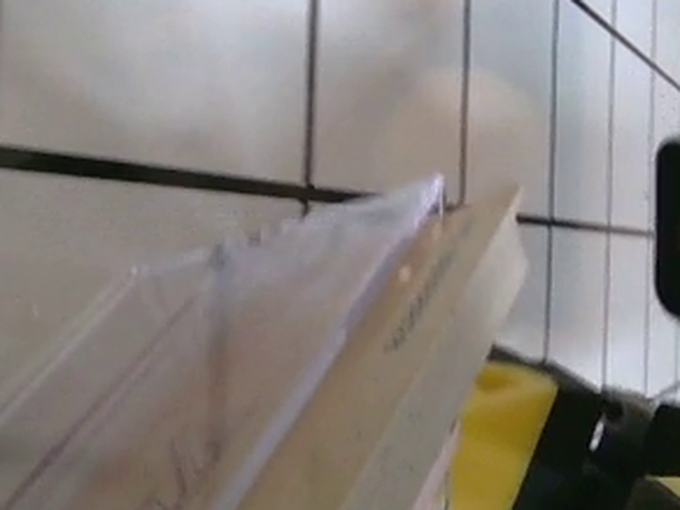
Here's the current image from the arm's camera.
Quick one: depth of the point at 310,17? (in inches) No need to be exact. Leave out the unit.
9
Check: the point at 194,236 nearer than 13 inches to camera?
yes
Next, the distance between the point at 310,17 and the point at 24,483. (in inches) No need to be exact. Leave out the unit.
5
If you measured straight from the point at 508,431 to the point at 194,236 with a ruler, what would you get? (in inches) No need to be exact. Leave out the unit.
3
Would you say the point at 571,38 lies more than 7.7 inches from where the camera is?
yes
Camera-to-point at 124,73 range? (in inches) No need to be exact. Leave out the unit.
6
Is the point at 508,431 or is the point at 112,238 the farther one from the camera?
point at 508,431
